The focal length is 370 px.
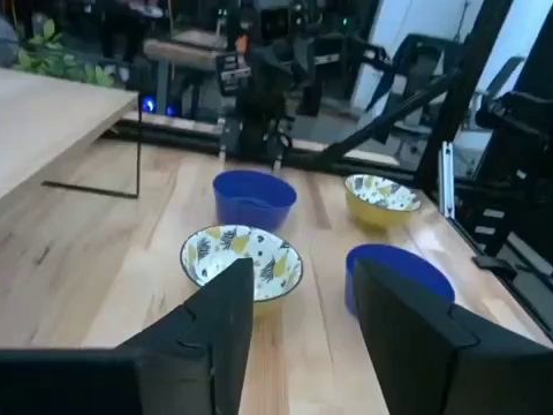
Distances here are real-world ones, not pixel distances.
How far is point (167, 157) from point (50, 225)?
287 millimetres

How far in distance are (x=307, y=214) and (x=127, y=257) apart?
28.9 centimetres

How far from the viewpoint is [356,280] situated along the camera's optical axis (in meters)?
0.10

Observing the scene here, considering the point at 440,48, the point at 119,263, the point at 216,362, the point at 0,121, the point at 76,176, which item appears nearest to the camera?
the point at 216,362

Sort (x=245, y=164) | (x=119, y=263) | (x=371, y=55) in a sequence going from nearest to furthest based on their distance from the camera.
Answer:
(x=119, y=263) < (x=245, y=164) < (x=371, y=55)

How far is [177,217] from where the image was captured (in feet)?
1.73

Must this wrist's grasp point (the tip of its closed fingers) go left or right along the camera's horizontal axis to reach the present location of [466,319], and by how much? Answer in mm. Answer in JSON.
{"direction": "right", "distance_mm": 26}

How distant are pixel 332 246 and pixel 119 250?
285mm

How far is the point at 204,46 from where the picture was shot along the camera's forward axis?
2.08 metres

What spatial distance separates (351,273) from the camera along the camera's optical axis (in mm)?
421

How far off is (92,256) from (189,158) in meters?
0.34

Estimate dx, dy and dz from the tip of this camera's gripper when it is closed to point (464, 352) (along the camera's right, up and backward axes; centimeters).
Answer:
(2.0, -0.2, 5.2)

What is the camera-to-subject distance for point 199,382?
2.10 inches

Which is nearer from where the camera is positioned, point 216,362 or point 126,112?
point 216,362

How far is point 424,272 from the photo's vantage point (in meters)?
0.45

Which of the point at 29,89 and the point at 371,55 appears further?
the point at 371,55

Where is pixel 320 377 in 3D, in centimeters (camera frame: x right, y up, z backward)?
(4.0, -15.4, -33.6)

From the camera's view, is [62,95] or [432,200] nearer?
[62,95]

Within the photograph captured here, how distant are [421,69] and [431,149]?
209.2 centimetres

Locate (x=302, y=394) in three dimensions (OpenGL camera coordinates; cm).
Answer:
(2.2, -16.0, -31.7)

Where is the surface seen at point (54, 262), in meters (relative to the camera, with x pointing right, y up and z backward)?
(-0.240, -0.059, -0.397)

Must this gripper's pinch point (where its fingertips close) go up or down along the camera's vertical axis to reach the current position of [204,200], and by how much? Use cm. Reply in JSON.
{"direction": "up", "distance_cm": 3.2}

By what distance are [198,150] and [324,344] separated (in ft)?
1.64

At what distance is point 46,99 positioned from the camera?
0.41m

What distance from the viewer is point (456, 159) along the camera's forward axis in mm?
761

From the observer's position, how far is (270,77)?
546 mm

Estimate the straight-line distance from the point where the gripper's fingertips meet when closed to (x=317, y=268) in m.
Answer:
0.38
